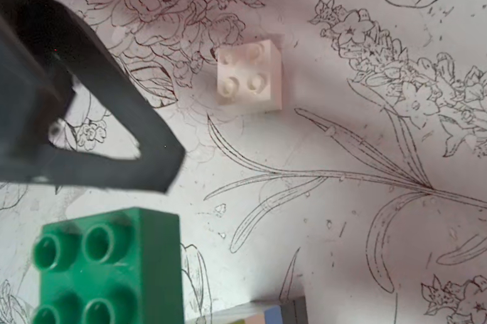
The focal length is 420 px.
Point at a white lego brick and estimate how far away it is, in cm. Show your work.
Location: (249, 63)
Edges: (217, 77), (282, 75)
Apparent size = sqrt((282 - 217)^2 + (77 - 75)^2) = 65 px
Actual size: about 3.6 cm
Distance from the camera = focal length * actual size / apparent size = 420 * 3.6 / 65 = 23.3 cm
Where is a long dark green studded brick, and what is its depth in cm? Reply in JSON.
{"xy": [107, 259], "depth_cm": 8.5}
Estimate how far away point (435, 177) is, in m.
0.208
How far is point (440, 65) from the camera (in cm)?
21.5
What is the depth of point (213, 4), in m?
0.269
